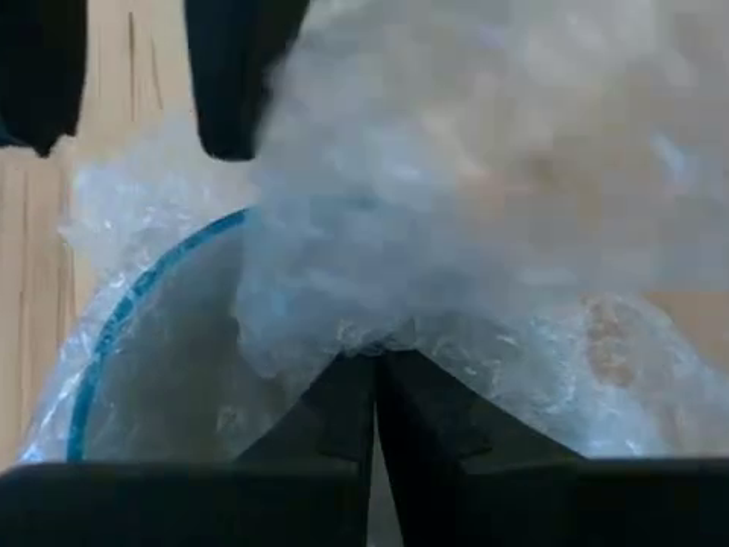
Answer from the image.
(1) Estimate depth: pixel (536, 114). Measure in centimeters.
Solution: 22 cm.
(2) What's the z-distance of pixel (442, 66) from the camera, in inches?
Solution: 9 in.
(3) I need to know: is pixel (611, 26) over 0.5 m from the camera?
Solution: Nope.
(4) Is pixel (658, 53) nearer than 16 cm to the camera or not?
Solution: Nope.
